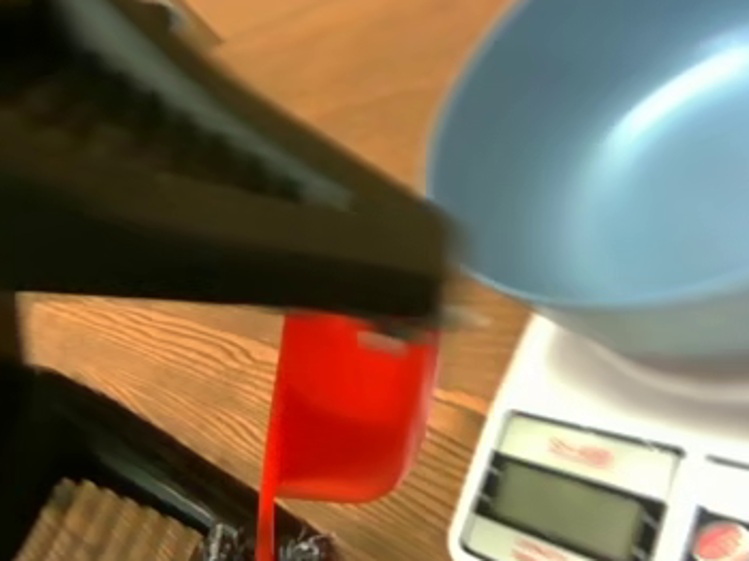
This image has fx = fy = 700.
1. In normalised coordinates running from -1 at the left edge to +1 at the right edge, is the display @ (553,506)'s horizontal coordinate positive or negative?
positive
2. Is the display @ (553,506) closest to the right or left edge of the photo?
right
